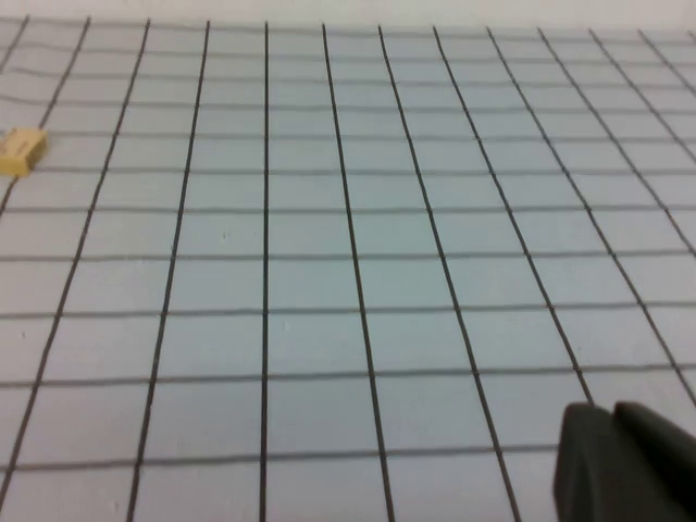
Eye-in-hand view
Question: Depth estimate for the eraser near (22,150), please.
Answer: 16.3 in

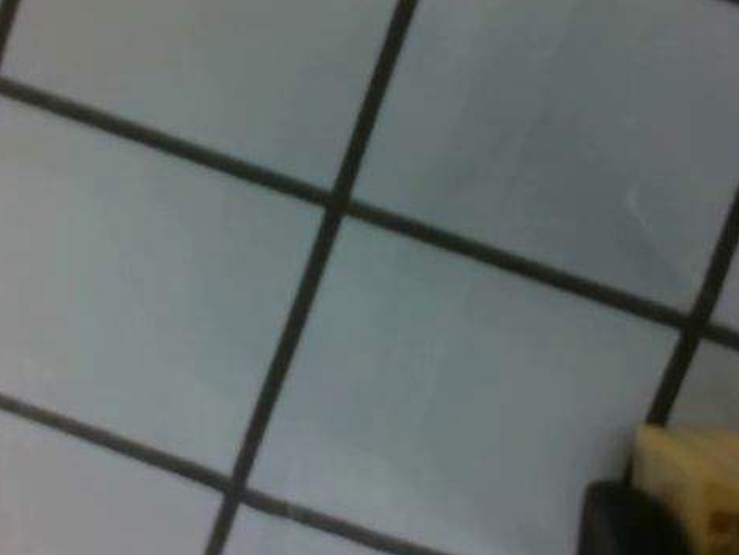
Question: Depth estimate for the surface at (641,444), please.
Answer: 5.6 in

